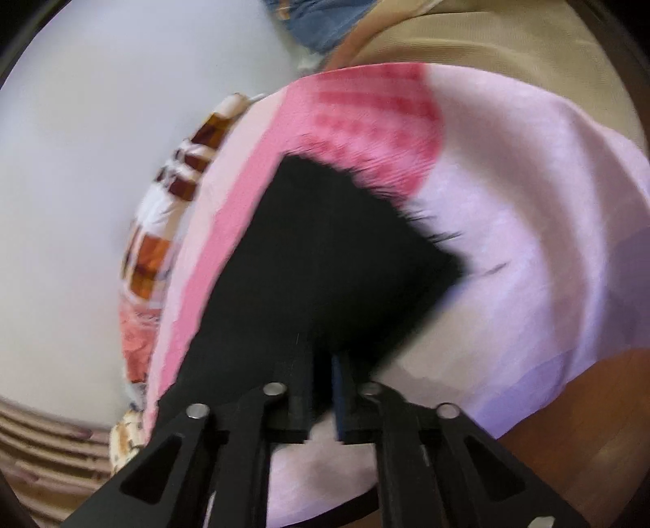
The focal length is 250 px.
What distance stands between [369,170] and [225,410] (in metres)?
0.174

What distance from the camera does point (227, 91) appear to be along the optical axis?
0.505 meters

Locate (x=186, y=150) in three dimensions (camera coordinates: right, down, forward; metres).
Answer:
(-0.310, -0.282, 0.455)

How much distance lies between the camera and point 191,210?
52.1 cm

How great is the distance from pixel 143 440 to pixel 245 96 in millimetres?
1162

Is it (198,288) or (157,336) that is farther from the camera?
(157,336)

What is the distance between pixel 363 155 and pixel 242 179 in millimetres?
233

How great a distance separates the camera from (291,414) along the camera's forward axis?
7.0 cm

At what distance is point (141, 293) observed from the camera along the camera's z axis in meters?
0.511

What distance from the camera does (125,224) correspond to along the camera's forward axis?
537 millimetres

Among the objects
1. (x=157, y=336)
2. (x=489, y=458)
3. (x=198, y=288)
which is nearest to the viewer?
(x=489, y=458)

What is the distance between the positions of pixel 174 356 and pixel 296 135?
1.518ft

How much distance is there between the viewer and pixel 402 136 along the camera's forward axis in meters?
0.154

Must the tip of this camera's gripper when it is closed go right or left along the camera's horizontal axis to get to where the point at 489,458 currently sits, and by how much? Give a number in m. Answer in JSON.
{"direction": "right", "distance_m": 0.046}

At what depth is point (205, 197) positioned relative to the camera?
45.3cm

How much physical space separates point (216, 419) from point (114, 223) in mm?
738

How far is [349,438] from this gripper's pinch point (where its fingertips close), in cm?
6.5

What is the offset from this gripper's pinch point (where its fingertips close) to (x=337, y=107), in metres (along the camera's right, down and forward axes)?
(0.013, -0.203, 0.078)

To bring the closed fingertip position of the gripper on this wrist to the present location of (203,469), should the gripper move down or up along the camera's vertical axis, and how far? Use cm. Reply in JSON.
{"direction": "down", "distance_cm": 1.9}

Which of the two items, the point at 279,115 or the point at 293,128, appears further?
the point at 279,115

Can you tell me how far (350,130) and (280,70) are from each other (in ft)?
1.946

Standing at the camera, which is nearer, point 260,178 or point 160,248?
point 260,178

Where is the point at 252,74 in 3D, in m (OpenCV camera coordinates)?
(-0.195, -0.557, 0.506)

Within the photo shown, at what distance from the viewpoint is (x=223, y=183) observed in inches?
15.97

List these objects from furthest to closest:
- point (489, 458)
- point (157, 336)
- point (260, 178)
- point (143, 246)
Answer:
point (157, 336)
point (143, 246)
point (260, 178)
point (489, 458)

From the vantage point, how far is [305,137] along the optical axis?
0.243m

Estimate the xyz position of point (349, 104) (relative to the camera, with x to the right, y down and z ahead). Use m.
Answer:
(0.024, -0.159, 0.193)
